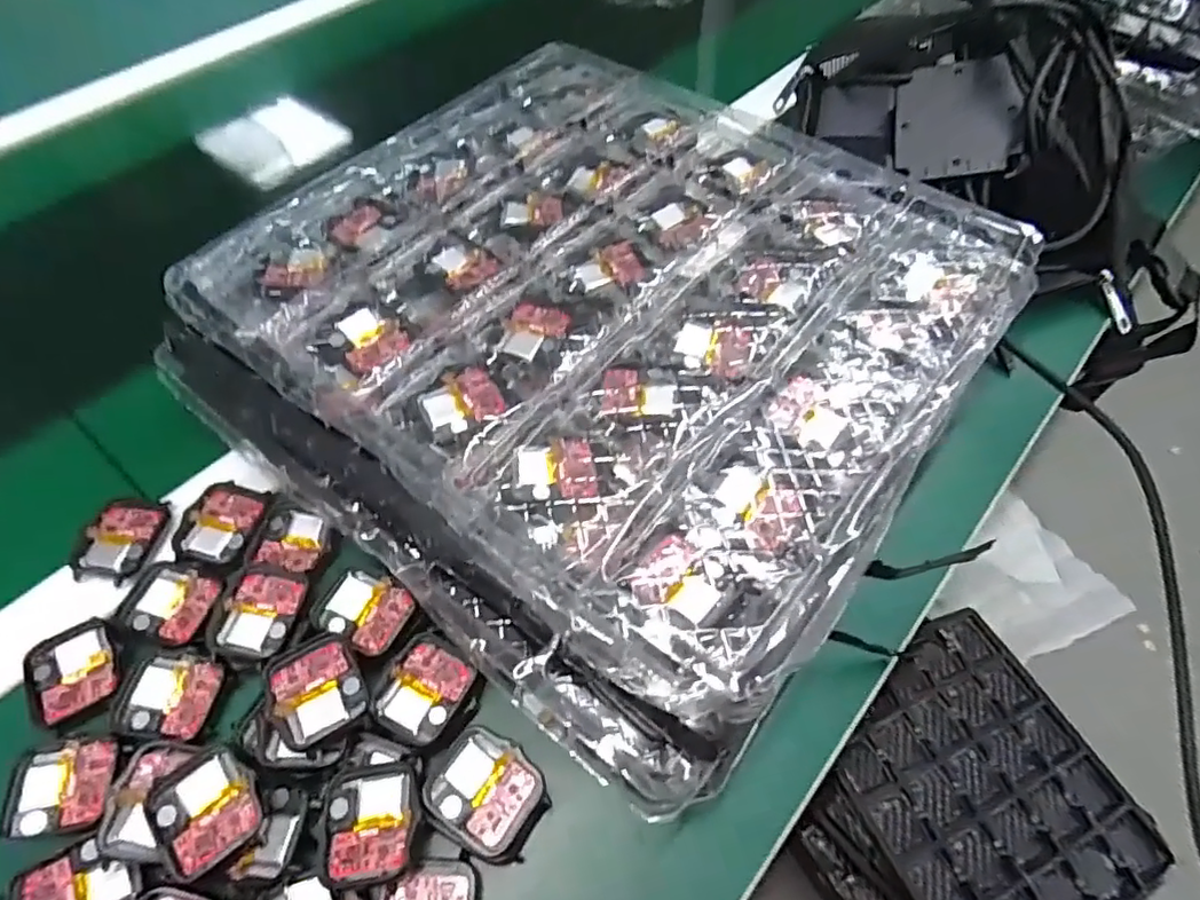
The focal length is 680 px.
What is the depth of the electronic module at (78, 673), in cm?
31.0
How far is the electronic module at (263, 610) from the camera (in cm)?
31.9
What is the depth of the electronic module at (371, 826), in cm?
27.1
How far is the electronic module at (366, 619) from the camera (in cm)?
31.8
